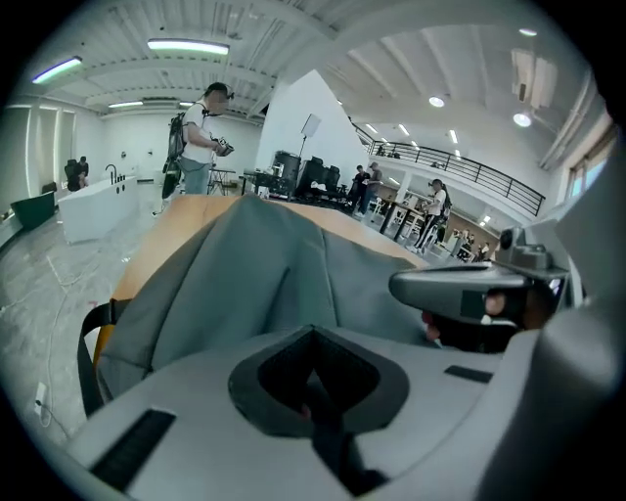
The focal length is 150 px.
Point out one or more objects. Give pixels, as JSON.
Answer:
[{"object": "grey backpack", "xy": [255, 273]}]

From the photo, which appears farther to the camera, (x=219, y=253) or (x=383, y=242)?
(x=383, y=242)

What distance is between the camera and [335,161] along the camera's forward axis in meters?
4.119

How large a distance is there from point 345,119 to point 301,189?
2824 millimetres

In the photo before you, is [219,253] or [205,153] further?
[205,153]

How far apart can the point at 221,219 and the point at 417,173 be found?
7239 millimetres

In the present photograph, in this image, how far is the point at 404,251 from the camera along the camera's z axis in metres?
0.711

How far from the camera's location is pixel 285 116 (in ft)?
8.071

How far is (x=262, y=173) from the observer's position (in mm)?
1481

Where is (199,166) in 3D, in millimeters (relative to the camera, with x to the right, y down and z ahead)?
(-1079, -819, 1089)

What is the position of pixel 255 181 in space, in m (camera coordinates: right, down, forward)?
(-0.620, -0.783, 1.482)

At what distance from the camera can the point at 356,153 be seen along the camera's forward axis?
4598 millimetres

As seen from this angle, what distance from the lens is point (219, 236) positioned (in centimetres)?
15.6

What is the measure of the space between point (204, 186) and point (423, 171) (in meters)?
7.036

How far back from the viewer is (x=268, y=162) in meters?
2.800

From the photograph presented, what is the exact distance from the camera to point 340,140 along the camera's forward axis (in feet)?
12.720

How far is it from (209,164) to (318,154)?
3.237 m
